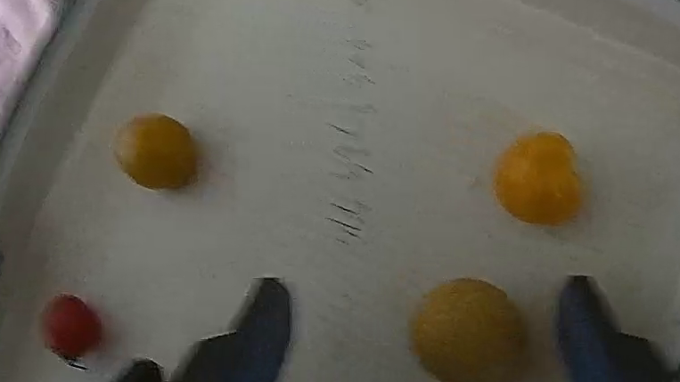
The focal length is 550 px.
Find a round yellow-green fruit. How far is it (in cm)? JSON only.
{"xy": [468, 329], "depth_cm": 11.1}
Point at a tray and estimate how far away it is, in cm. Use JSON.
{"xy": [348, 47], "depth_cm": 16.2}
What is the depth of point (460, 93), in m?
0.149
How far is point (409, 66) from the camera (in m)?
0.155
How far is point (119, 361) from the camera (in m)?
0.151
